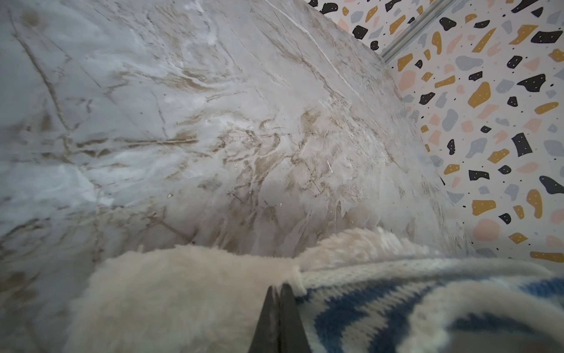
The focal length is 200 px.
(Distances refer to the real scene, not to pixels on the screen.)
1. Can you measure the point at (367, 46) to the point at (402, 204)? No need to be exact.
22 inches
2. Can you measure the point at (451, 55) to the point at (364, 39)? No need to be exact.
10 inches
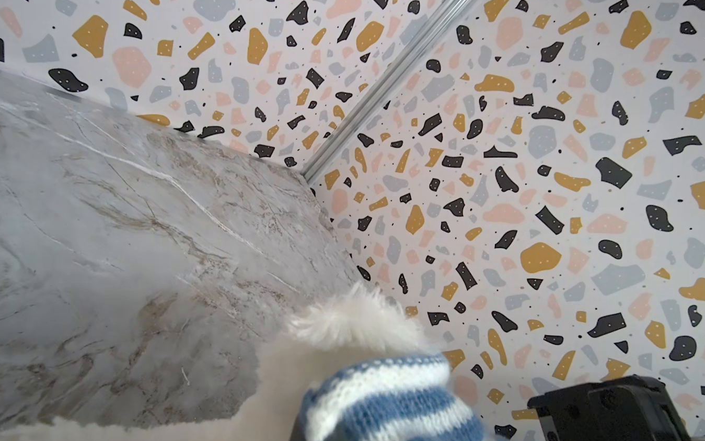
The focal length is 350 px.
3. Can you measure the point at (311, 243) to the point at (133, 35)? No need to be exact.
17 inches
4. Can you measure the point at (440, 46) to the point at (549, 71)? No need to be exact.
9 inches
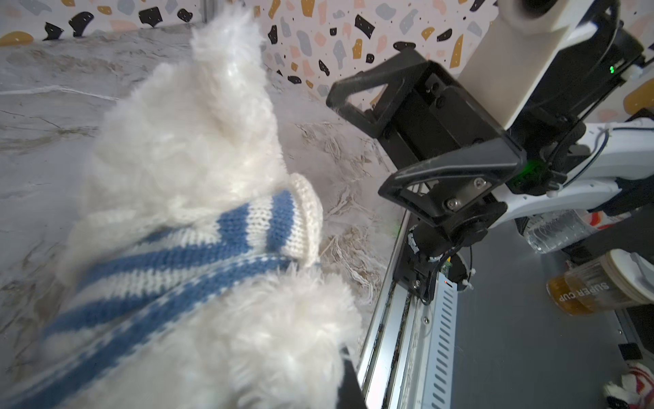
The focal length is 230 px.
5. Can you measure the point at (358, 171) to the point at (541, 390)? No need to be exact.
18 inches
6. Can you measure the point at (58, 208) to the point at (172, 242)? No need to be exact.
13 inches
